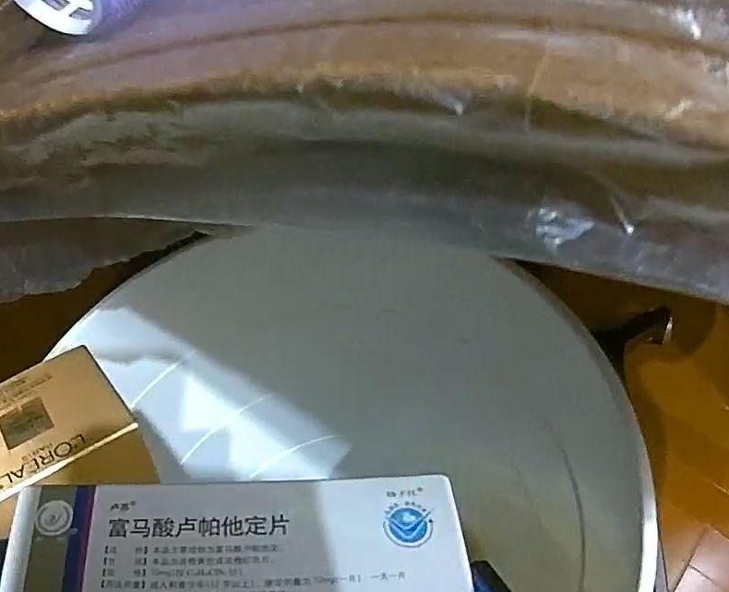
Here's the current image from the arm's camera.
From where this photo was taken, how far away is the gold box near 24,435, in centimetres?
12.4 centimetres

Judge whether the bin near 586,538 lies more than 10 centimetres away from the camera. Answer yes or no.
yes

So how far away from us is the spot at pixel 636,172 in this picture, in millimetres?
63 millimetres

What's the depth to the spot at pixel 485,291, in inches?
7.8 inches

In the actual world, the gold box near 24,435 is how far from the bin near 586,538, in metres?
0.176 metres

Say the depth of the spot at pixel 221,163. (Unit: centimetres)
9.7 centimetres

